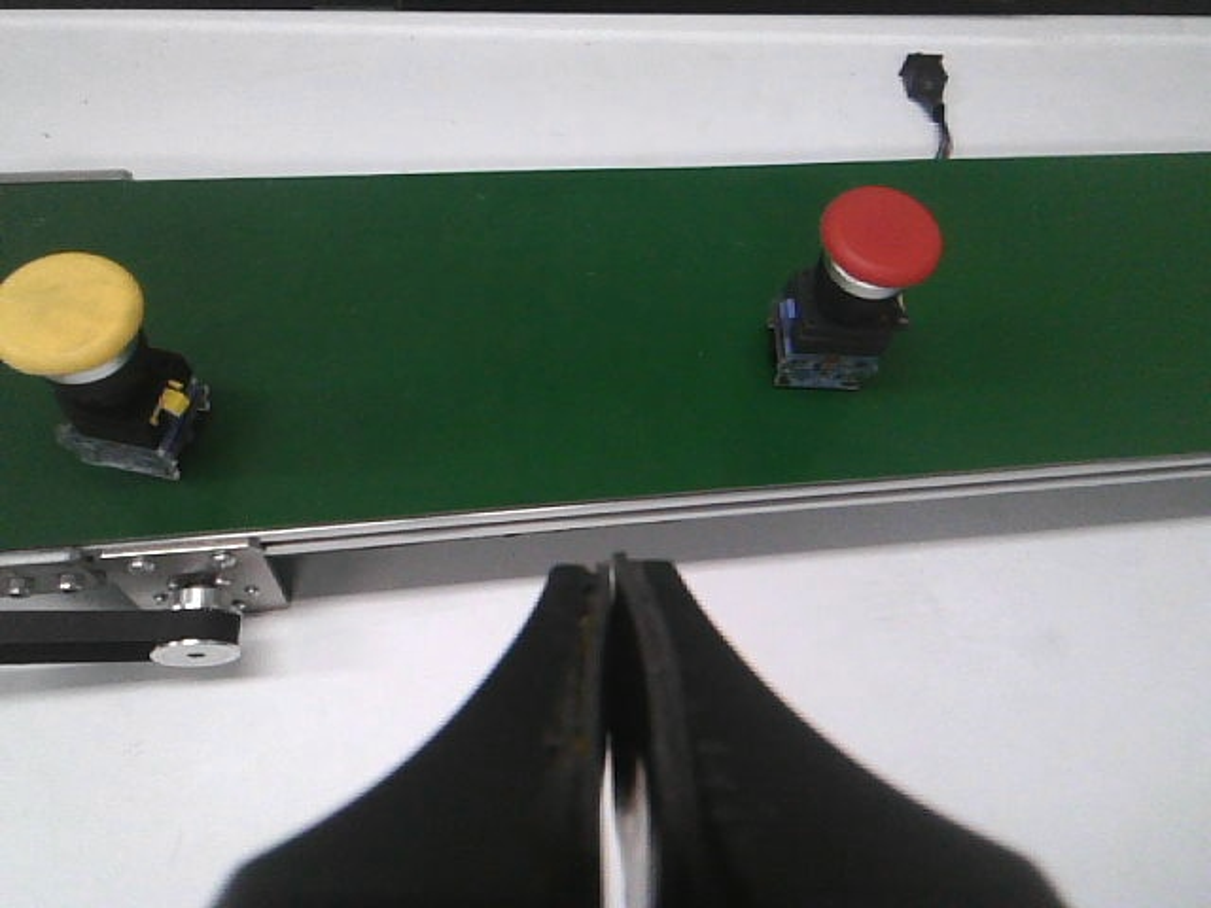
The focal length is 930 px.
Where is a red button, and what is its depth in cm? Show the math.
Pixel: (880, 235)
Opposite edges: (822, 236), (941, 236)
Span in the image = 941 − 822 = 119 px
Physical span ≈ 3.7 cm
Depth = focal length × physical span / span in the image = 930 × 3.7 / 119 = 28.9 cm
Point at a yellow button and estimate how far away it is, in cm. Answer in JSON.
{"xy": [69, 303], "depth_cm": 24.4}
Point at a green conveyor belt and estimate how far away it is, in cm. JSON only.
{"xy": [460, 341], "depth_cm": 33.6}
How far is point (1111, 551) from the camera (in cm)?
40.0
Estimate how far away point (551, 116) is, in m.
0.48
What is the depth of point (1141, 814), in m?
0.35
